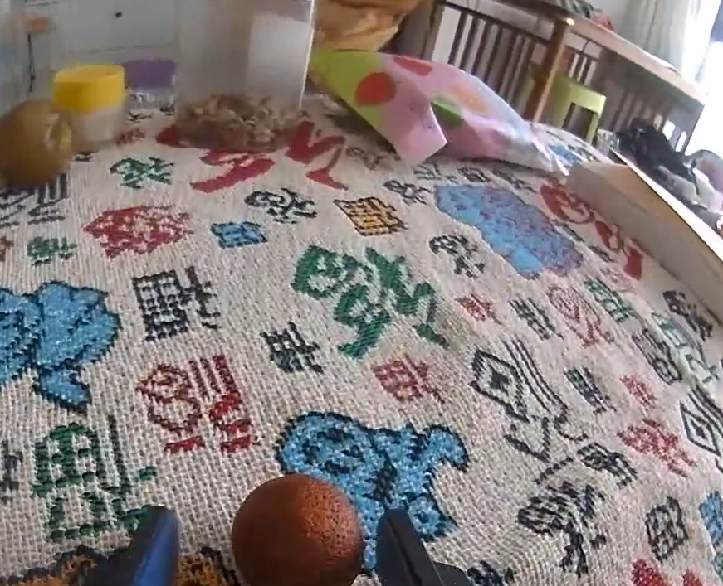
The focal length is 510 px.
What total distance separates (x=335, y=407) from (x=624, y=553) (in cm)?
11.5

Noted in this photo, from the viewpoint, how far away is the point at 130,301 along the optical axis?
0.583ft

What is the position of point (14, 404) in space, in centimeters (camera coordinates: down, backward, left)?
(3.1, -13.0, 10.7)

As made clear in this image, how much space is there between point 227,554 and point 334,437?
0.051 metres

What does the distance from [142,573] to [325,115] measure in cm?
36.8

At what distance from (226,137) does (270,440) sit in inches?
8.50

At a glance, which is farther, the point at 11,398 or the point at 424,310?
the point at 424,310

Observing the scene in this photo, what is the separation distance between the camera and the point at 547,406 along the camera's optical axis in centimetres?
19.0

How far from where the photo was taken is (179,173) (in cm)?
26.5

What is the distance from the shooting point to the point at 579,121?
1857 mm

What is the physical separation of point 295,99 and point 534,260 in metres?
0.177

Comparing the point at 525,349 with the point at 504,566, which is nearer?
the point at 504,566

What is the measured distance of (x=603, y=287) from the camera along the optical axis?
280 millimetres

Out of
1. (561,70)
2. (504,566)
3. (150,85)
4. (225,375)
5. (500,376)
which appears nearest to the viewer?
(504,566)

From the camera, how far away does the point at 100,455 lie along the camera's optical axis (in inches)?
4.92

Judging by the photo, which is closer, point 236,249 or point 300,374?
point 300,374

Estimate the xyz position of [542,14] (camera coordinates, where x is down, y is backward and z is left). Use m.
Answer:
(-1.064, -1.643, -0.709)

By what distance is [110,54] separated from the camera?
83.09 inches

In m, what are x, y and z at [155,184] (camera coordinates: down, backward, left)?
(-0.061, -0.252, 0.106)

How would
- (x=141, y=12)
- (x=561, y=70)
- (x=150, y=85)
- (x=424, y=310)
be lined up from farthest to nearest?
(x=141, y=12) > (x=150, y=85) > (x=561, y=70) > (x=424, y=310)

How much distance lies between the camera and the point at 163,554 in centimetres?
8.6

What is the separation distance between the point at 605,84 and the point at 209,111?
325.9cm

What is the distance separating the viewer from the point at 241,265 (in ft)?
0.690
